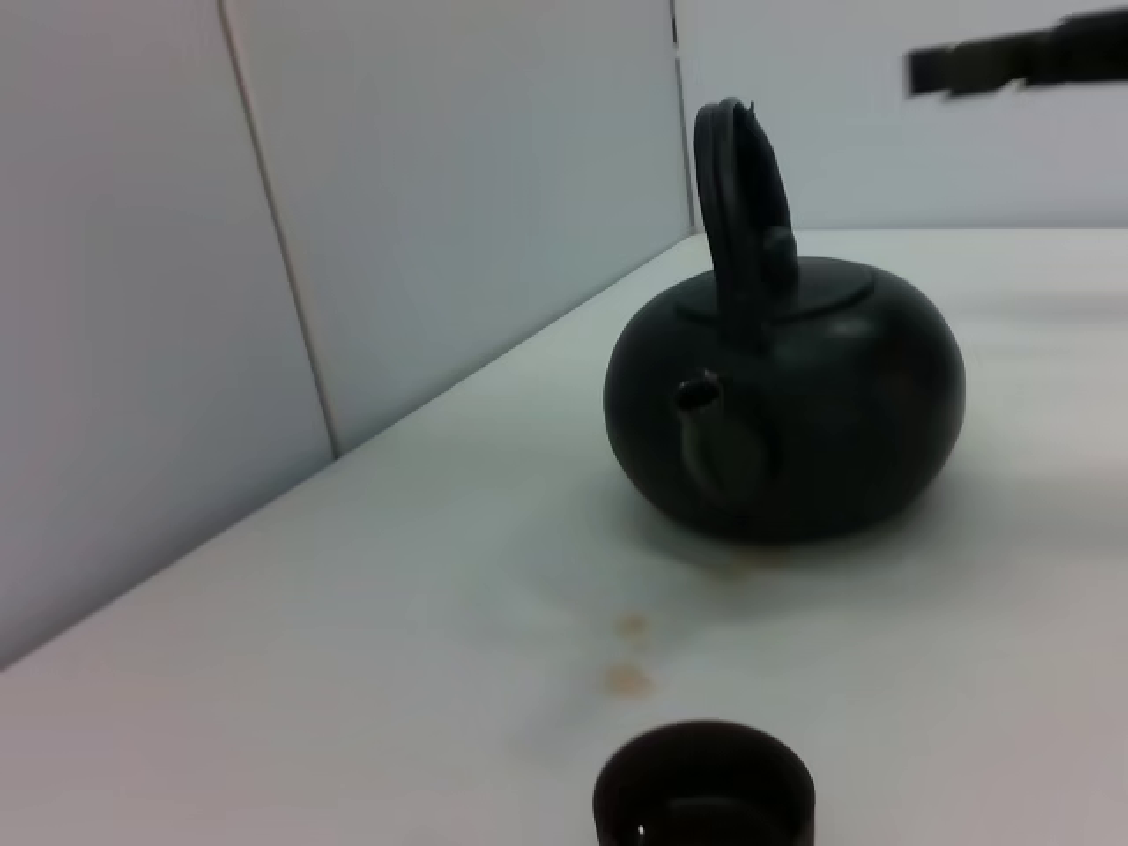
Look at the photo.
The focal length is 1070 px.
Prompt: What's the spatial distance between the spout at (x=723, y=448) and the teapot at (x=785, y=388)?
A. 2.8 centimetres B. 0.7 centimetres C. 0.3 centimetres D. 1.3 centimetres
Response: A

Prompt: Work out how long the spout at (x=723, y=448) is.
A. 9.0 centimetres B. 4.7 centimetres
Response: B

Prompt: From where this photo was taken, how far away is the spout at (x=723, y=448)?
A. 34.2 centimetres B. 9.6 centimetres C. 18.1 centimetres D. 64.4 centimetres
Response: A

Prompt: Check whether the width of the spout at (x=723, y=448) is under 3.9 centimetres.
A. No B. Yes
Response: B

